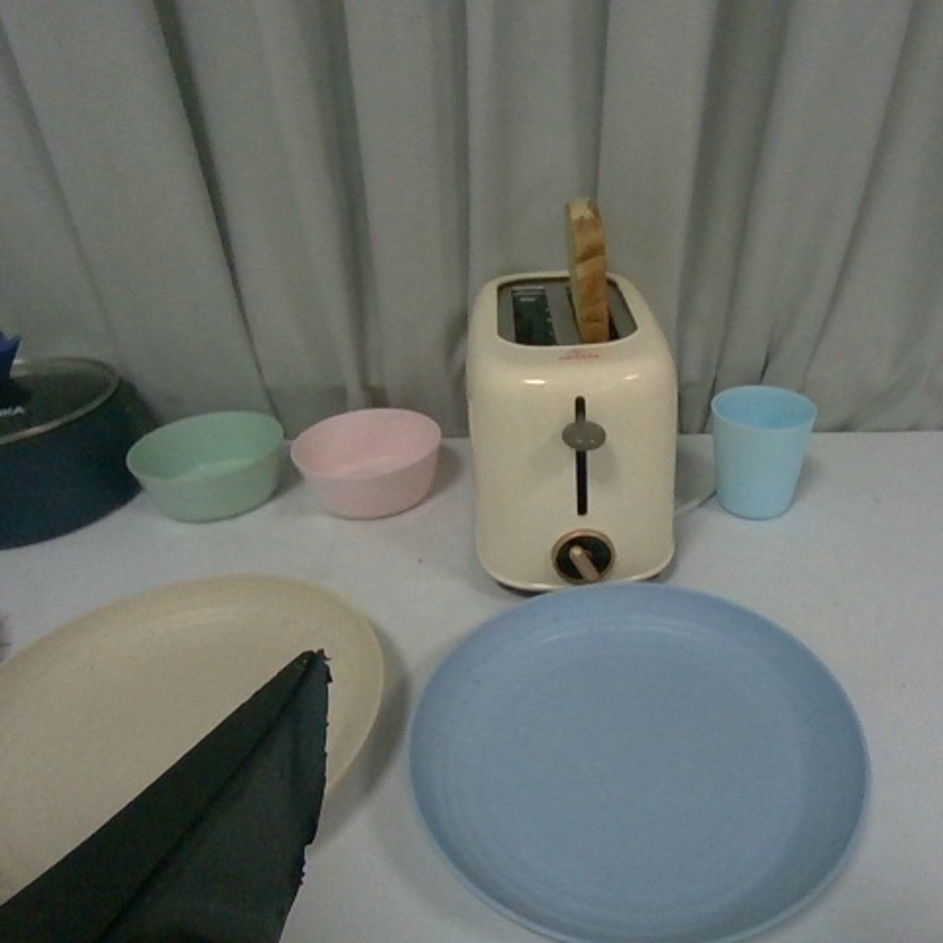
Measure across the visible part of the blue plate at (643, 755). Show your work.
Real span ≈ 22.3 cm
Edge pixels: (409, 763), (867, 763)
Span in the image = 867 - 409 = 458 px
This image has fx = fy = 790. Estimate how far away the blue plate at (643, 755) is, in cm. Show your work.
Depth = focal length · real span / span in the image = 790 · 22.3 / 458 = 38.5 cm
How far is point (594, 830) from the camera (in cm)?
36.9
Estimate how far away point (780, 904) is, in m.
0.319
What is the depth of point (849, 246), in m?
0.628
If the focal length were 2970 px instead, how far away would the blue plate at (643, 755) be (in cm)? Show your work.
Depth = focal length · real span / span in the image = 2970 · 22.3 / 458 = 144.6 cm
